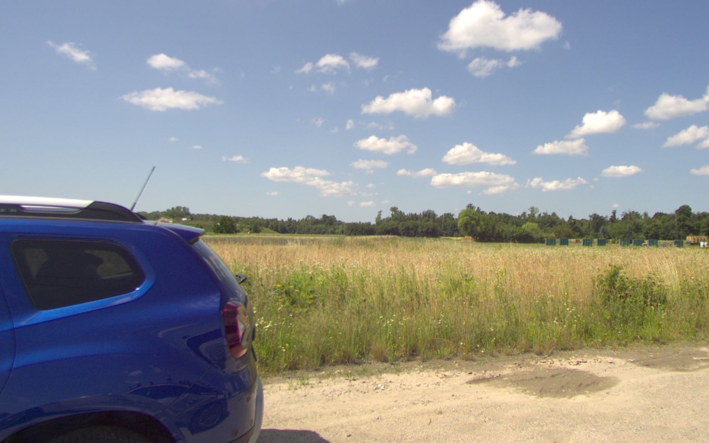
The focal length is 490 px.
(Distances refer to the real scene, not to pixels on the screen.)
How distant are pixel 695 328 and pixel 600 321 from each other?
161 centimetres

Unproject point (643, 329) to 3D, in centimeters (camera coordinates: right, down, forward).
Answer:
(461, 164, 748)

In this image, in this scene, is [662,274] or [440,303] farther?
[662,274]

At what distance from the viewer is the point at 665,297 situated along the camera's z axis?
8.78m

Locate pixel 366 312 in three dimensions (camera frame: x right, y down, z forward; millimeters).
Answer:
(191, 1283, 7193)

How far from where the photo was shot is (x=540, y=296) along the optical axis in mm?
8486

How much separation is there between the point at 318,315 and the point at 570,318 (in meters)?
3.84

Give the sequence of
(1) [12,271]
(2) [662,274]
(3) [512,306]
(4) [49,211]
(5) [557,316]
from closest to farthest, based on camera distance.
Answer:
(1) [12,271], (4) [49,211], (5) [557,316], (3) [512,306], (2) [662,274]

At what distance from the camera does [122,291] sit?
7.59 ft

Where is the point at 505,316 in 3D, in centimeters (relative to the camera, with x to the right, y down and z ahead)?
(230, 138, 728)

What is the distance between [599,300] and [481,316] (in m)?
2.23

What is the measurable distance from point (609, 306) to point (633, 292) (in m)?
0.79

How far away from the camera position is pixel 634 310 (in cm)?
780

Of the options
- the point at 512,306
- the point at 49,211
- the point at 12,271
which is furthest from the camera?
the point at 512,306

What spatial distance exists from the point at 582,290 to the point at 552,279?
618mm

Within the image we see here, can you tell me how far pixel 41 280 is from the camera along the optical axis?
2.27m

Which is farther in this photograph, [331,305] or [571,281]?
[571,281]

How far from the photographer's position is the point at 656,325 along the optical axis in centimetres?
750

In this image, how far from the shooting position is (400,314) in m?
6.92

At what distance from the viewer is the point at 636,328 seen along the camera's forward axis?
294 inches

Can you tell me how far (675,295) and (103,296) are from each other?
10373 millimetres

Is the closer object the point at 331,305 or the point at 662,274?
the point at 331,305

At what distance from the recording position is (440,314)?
7.17m
